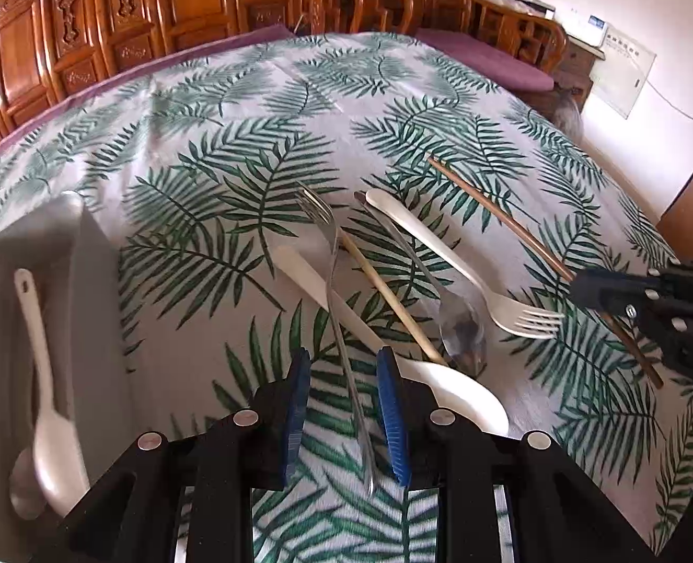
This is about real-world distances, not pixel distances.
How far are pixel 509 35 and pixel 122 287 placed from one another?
1447 mm

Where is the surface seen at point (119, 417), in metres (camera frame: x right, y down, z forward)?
(-0.105, 0.063, 0.111)

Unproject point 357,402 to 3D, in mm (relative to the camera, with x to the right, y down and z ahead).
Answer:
(5, 57, 144)

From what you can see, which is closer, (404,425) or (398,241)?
(404,425)

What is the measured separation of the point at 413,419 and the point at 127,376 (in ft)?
0.484

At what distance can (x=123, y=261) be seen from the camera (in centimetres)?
17.8

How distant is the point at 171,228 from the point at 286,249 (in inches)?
3.35

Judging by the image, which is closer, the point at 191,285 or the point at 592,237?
the point at 191,285

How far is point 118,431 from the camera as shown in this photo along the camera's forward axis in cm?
10.5

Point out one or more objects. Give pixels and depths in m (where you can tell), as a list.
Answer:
- white ladle spoon [345,319]: 0.164 m
- dark chopstick [514,226]
- white tray [88,297]: 0.121 m
- pale chopstick [392,302]: 0.171 m
- white fork [455,266]: 0.184 m
- table [241,130]: 0.263 m

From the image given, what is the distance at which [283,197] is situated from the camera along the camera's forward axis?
8.48 inches

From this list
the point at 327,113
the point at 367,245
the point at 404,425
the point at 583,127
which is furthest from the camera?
the point at 583,127

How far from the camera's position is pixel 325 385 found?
0.148 m

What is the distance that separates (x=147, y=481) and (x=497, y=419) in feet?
0.466

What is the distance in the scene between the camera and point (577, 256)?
20.7 cm

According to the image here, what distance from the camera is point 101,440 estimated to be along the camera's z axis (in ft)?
0.287

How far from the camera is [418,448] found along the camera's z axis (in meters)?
0.074

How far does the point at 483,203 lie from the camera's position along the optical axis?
8.82 inches
